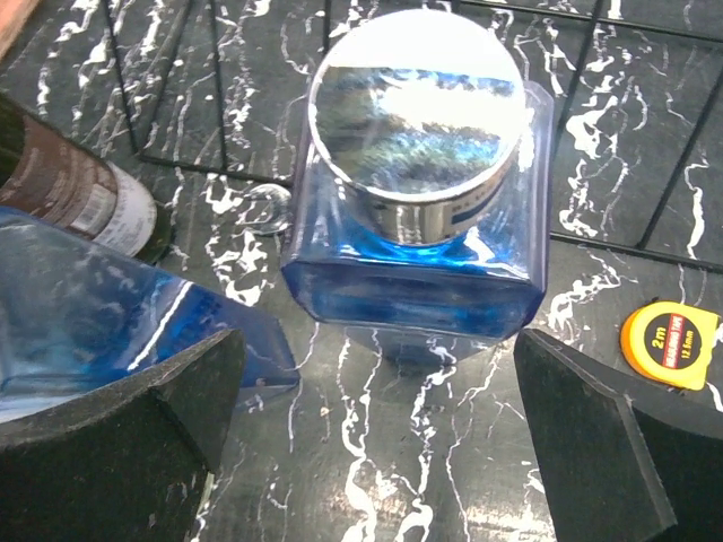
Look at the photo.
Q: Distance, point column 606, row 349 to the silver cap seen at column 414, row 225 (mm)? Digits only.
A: 326
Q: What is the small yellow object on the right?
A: It is a tape measure.
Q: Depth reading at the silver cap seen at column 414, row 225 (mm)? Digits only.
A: 84
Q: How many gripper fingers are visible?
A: Two gripper fingers are visible.
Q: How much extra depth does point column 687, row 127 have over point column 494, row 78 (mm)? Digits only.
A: 307
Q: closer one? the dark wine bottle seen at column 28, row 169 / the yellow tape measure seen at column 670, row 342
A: dark wine bottle
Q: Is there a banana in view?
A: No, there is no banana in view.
